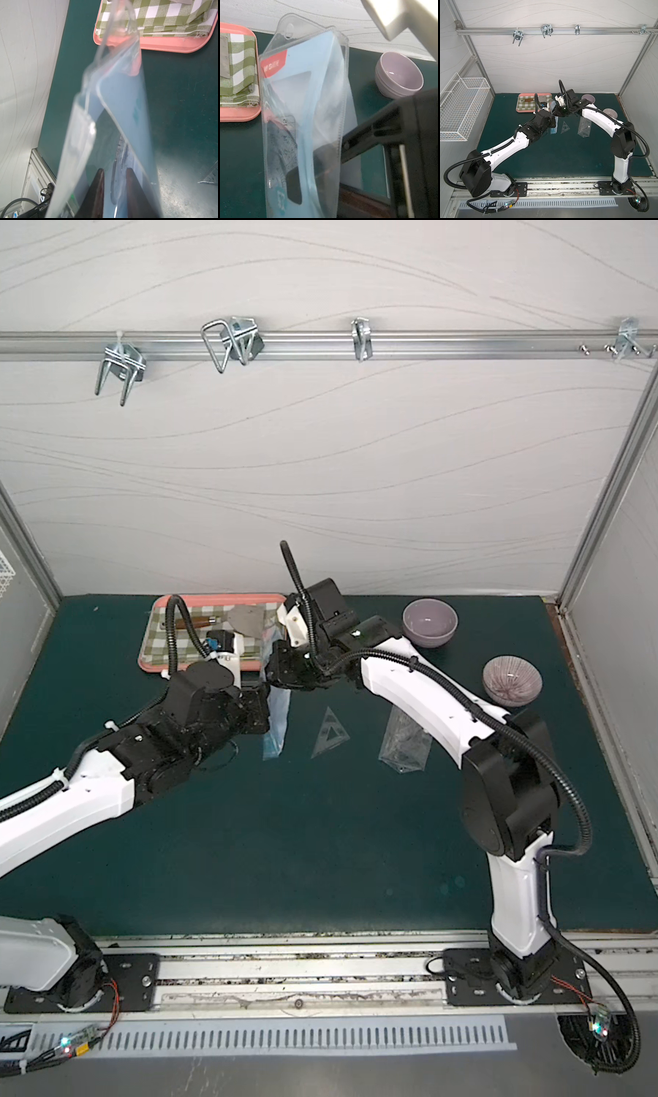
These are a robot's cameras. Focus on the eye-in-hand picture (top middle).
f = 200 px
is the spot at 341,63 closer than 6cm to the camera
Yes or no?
No.
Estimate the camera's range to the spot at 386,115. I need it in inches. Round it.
Around 3in.
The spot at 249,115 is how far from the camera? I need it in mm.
Around 337mm.
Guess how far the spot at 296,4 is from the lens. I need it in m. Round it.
Around 0.46m.
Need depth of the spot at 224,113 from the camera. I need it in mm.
Around 326mm.
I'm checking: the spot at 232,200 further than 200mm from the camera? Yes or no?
Yes.
